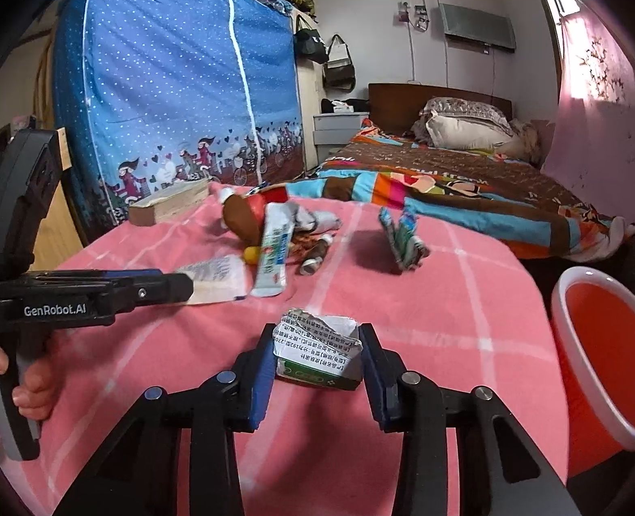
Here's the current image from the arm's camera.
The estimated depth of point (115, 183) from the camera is 22.2 in.
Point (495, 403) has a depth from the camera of 2.1 in.
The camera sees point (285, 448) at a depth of 3.3 in.
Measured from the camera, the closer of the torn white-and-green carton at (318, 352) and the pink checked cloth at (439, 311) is the torn white-and-green carton.
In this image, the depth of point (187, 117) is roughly 29.1 in.
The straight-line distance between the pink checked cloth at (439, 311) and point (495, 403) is 3.5 in.
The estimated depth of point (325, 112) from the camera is 79.2 in.
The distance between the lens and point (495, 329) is 4.8 in.
